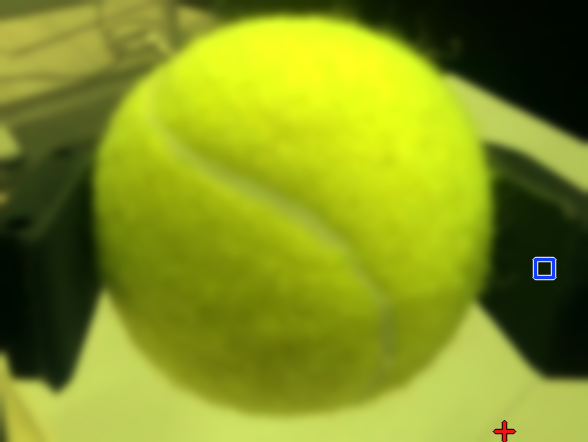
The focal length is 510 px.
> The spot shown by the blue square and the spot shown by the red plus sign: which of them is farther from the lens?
the spot shown by the red plus sign
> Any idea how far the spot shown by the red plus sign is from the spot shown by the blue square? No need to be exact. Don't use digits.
two hundred eighty-four millimetres
